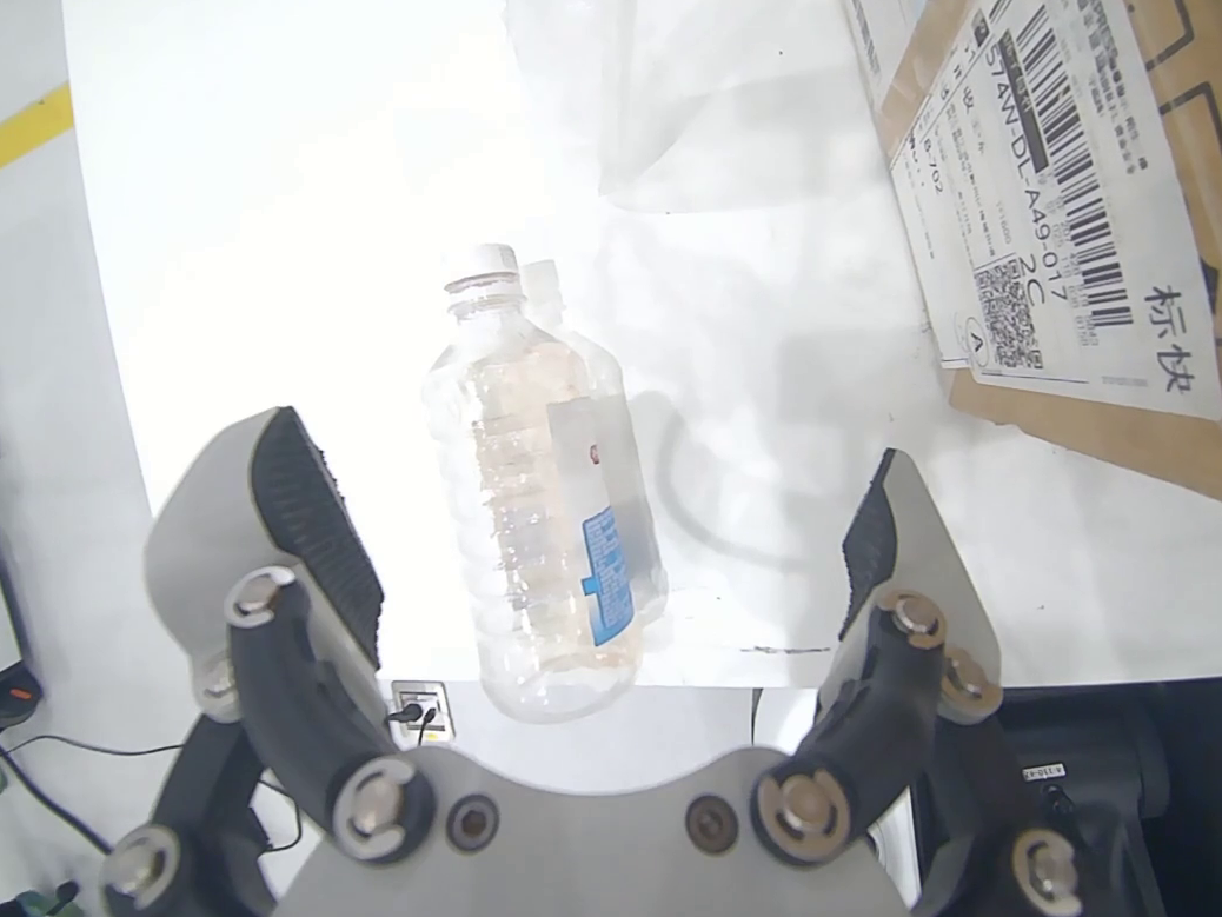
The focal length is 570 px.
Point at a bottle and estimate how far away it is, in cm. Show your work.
Position in the image: (511, 419)
Opposite edges: (448, 497), (601, 466)
Span in the image = √((601 - 448)² + (497 - 466)²) = 156 px
Physical span ≈ 5.3 cm
Distance = focal length × physical span / span in the image = 570 × 5.3 / 156 = 19.4 cm
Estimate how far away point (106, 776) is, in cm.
131.7
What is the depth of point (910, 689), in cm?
7.3
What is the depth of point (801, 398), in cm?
23.3
